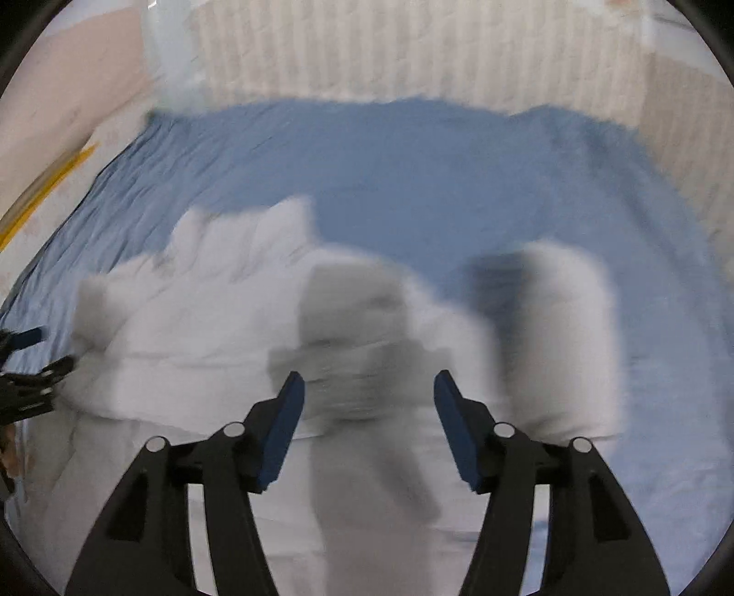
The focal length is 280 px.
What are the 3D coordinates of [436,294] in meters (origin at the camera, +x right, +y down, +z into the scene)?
(0.078, -0.011, 0.302)

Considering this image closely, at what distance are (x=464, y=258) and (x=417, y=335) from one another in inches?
6.40

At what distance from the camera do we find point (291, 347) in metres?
0.204

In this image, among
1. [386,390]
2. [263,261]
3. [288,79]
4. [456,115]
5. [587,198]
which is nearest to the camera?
[386,390]

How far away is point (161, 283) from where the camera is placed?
249 millimetres

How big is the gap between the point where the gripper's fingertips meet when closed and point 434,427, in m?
0.082

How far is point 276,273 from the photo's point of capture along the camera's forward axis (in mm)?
254

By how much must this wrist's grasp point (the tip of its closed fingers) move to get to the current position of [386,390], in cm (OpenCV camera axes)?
(1.4, 2.4, 6.2)

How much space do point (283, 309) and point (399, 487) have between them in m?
0.161

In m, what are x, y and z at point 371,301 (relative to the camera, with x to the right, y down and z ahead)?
(0.005, -0.002, 0.228)

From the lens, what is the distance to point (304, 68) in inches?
30.07

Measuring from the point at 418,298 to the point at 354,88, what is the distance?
0.996 metres

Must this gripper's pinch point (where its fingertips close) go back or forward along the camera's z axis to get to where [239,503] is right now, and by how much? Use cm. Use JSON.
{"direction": "back", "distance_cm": 8.1}

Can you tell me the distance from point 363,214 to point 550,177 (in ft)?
1.414

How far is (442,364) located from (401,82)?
1028 millimetres

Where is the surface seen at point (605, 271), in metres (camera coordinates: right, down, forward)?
(0.364, -0.048, 0.309)

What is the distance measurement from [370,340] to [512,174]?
1.517ft

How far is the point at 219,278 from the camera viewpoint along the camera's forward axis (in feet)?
0.821

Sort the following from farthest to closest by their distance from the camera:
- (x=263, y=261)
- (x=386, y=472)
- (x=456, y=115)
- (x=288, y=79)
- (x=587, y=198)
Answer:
(x=288, y=79) > (x=456, y=115) > (x=587, y=198) > (x=263, y=261) > (x=386, y=472)

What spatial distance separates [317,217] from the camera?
0.387 metres

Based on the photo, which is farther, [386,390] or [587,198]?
[587,198]

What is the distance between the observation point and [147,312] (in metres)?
0.222

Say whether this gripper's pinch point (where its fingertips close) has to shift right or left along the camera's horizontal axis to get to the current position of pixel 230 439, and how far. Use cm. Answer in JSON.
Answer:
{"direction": "left", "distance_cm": 4.1}

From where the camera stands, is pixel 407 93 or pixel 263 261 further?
pixel 407 93

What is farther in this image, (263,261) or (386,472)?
(263,261)

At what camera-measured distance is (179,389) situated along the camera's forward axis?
0.556 ft

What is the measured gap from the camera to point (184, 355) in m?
0.190
